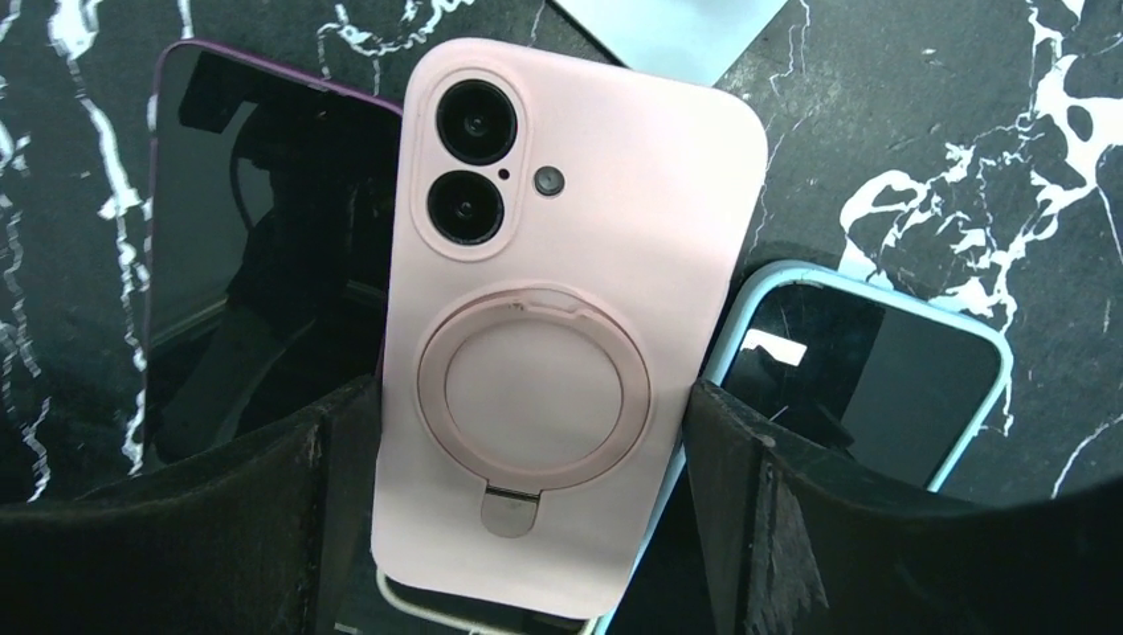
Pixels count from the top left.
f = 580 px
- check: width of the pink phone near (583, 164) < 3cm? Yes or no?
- No
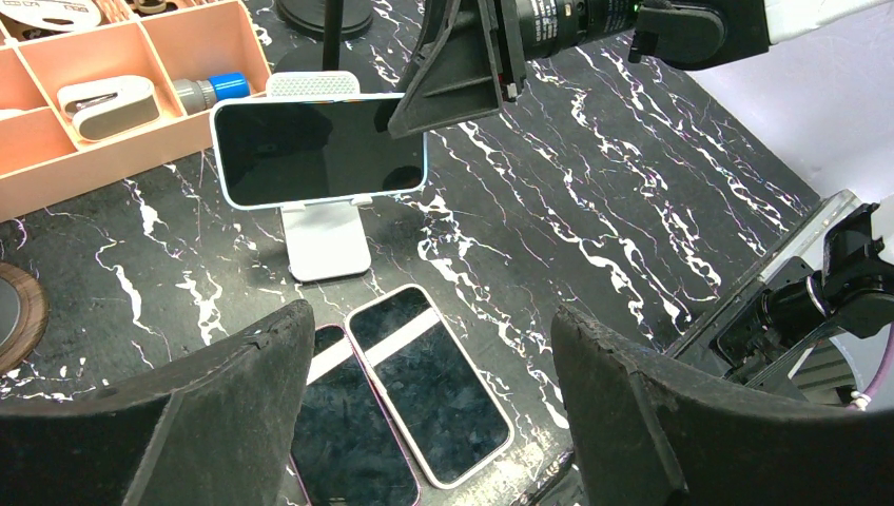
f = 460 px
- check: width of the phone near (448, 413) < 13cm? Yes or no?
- Yes
